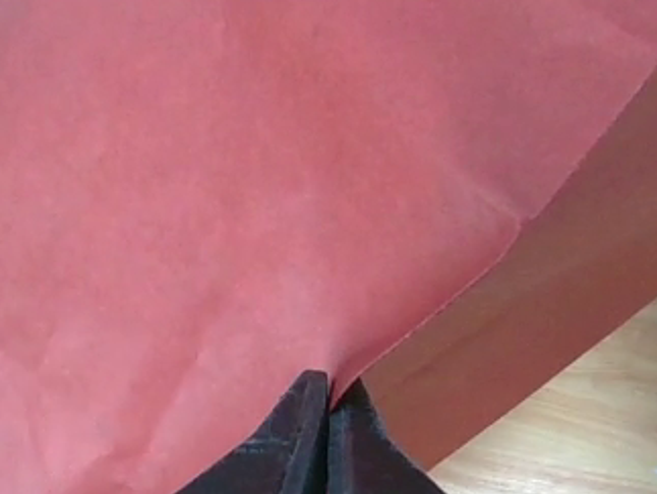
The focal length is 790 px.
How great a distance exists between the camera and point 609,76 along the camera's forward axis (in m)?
0.147

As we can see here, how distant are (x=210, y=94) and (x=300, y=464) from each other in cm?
12.2

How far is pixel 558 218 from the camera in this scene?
151mm

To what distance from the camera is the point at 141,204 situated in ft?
0.695

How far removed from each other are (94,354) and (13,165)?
0.238 ft

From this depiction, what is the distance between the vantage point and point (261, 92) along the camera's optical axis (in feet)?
0.613

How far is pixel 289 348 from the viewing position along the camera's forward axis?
17.2 cm

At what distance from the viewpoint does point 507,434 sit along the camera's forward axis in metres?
0.311

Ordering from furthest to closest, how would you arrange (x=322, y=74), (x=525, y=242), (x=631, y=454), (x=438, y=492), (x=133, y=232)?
(x=631, y=454)
(x=133, y=232)
(x=322, y=74)
(x=525, y=242)
(x=438, y=492)

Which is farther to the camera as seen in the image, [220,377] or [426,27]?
[220,377]

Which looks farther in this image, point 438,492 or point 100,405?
point 100,405

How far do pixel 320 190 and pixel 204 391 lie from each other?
57 millimetres

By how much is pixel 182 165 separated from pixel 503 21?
8.9 cm

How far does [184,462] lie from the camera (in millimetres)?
190

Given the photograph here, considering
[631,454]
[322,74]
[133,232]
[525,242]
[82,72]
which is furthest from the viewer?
[631,454]

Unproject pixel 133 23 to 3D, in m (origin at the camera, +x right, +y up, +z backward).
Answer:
(-0.052, 0.060, -0.218)

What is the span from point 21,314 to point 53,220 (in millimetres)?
32

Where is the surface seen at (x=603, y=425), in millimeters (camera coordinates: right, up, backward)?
(103, -67, -288)

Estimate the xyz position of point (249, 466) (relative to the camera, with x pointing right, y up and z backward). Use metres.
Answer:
(-0.010, -0.027, -0.096)

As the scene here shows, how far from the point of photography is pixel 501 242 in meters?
0.148

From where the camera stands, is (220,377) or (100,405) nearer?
(220,377)

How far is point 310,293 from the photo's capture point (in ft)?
0.562

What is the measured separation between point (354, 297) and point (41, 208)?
0.121m
